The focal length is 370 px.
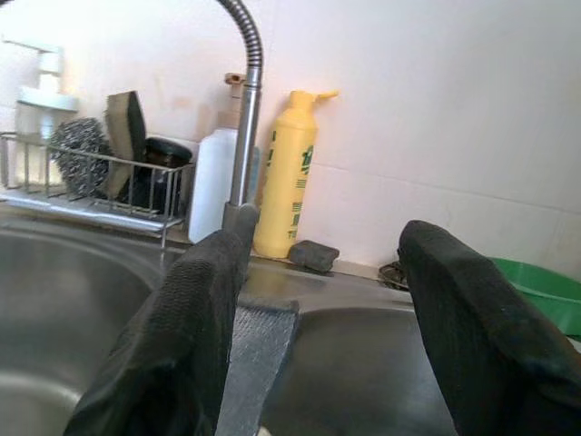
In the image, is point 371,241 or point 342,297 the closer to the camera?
point 342,297

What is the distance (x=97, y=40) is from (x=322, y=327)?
0.41 m

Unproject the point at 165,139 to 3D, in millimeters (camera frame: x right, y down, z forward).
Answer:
(-151, -90, 450)

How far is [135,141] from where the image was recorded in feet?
1.20

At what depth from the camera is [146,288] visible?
316mm

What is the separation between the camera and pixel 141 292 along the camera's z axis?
12.59 inches

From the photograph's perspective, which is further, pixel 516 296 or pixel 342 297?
pixel 342 297

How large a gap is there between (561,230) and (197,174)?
1.449 ft

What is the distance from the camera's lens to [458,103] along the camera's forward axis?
0.43 m

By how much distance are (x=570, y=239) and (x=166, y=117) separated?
1.697 feet

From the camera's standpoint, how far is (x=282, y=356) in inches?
11.41

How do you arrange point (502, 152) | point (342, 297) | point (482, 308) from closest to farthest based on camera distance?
point (482, 308) → point (342, 297) → point (502, 152)

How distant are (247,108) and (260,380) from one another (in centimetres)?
22.1

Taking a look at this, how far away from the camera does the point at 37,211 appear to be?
0.39m

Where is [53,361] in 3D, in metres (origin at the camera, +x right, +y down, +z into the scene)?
(-0.245, 0.153, 0.381)

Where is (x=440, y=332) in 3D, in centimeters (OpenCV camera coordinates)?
(3.1, 2.5, 7.6)

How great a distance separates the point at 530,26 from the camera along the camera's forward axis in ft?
1.37

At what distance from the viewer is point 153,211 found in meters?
0.40

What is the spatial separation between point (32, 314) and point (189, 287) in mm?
407

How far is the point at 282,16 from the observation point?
42.0 centimetres

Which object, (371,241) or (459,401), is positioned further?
(371,241)

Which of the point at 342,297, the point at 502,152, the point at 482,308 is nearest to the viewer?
the point at 482,308

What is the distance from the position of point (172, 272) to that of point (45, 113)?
42.3 centimetres
